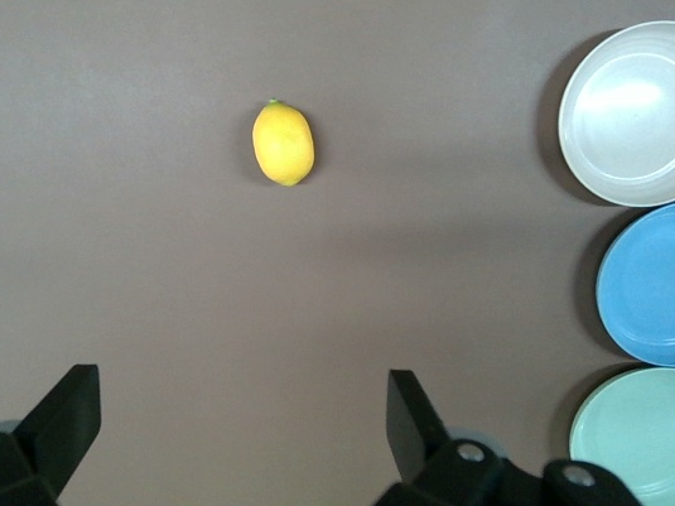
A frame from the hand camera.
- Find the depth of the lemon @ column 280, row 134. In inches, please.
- 19.6in
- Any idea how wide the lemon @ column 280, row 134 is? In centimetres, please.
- 6.2cm
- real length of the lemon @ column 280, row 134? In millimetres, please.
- 89mm
